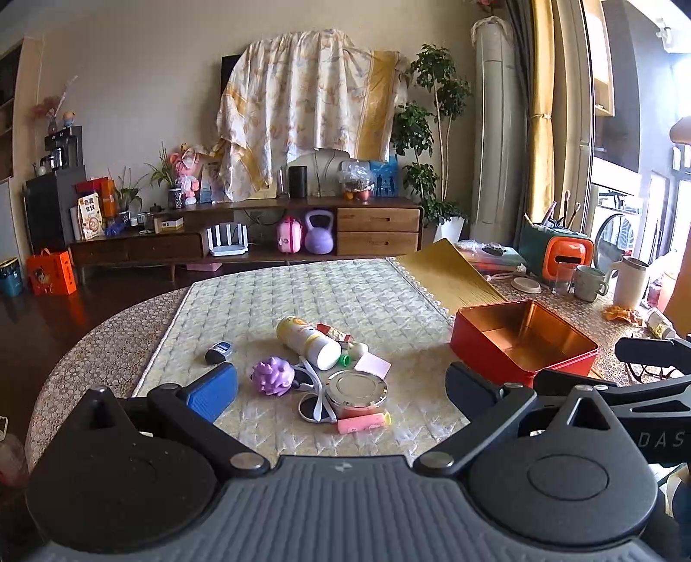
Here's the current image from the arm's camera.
- depth at the pink card near column 372, row 363: 44 cm.
- camera depth of the quilted mat near column 328, row 294: 69 cm.
- nearer the camera, the white bottle near column 309, row 342 or the spot at pixel column 112, row 486: The spot at pixel column 112, row 486.
- estimated depth of the purple spiky toy near column 272, row 376: 37 cm.
- the spot at pixel column 432, row 124 depth estimate: 182 cm.
- the round metal tin near column 356, row 391 depth (from camera): 37 cm.
- d_depth(the spot at pixel column 270, row 237, the pink tube near column 363, row 423): 182 cm.
- range to the spot at pixel column 372, row 181: 196 cm.
